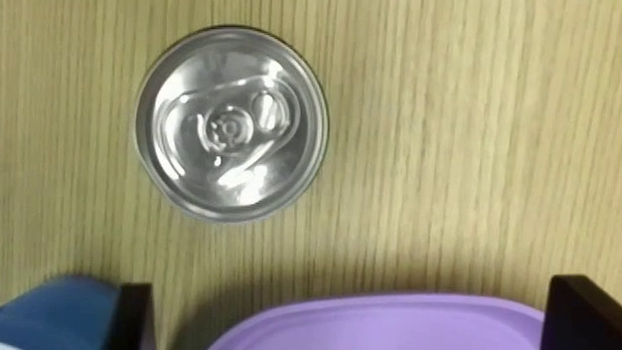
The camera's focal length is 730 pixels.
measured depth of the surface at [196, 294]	31 centimetres
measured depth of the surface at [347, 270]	32 centimetres
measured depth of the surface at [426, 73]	31 centimetres
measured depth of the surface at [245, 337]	32 centimetres
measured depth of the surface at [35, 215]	30 centimetres
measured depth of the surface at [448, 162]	31 centimetres
